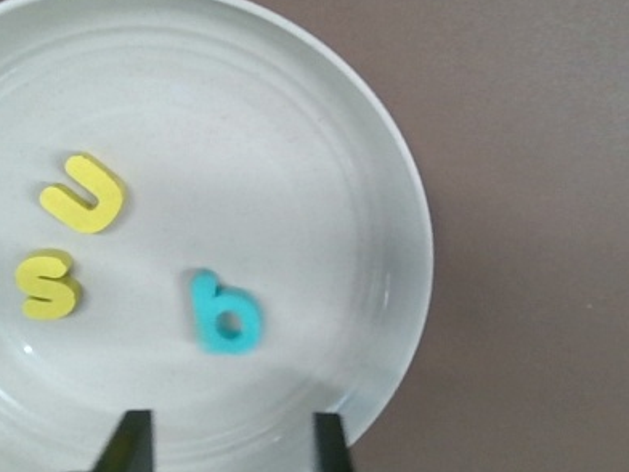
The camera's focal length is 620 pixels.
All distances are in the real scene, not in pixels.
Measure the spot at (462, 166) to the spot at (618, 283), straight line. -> Approximately 8.8 cm.
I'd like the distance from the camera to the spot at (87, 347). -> It's about 23.3 cm away.
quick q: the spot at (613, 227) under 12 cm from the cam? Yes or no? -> No
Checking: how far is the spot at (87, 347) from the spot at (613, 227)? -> I get 21.4 cm.
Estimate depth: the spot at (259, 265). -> I'd say 23.4 cm.
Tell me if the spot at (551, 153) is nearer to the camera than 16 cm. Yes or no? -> No
